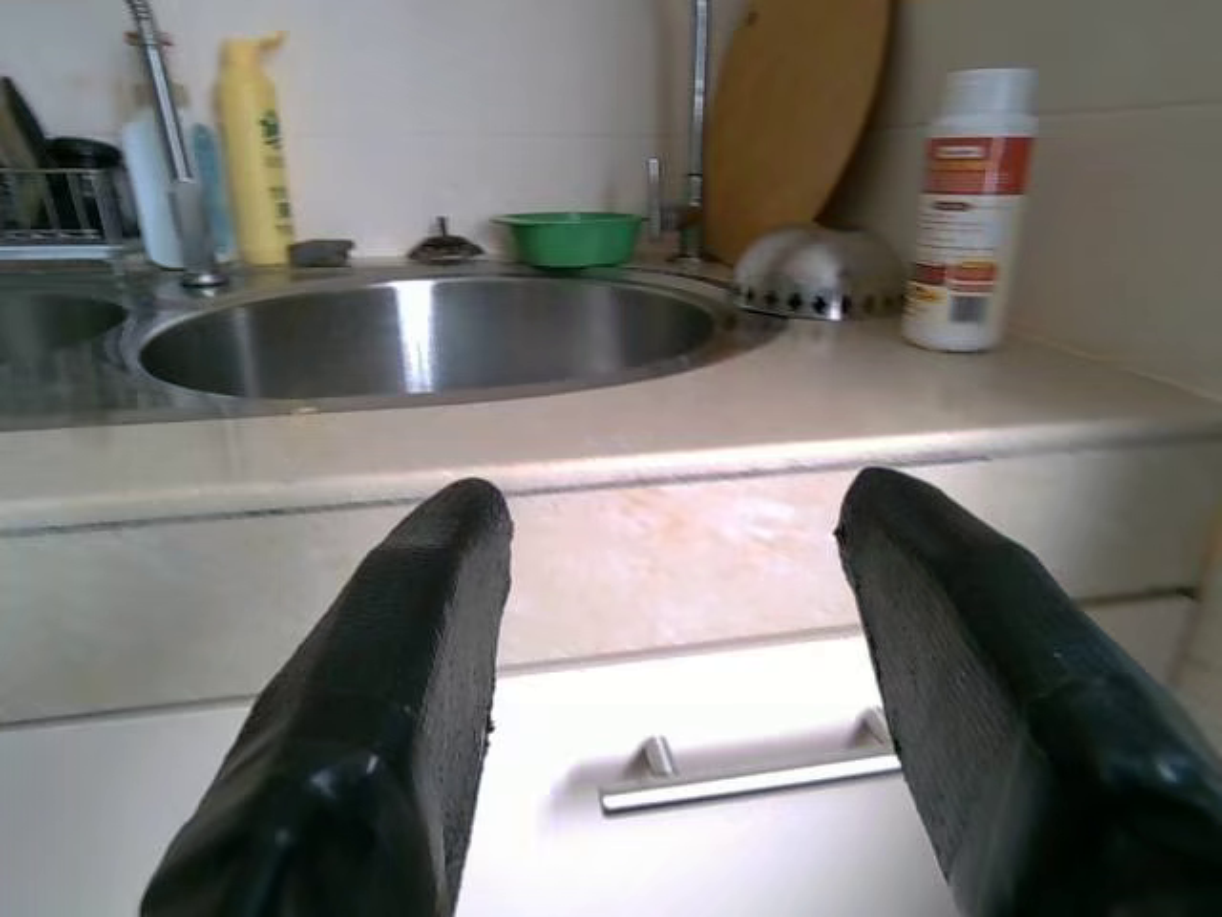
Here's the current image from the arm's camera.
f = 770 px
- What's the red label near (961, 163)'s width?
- 2.6 centimeters
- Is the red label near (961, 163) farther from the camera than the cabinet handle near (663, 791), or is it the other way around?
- the red label
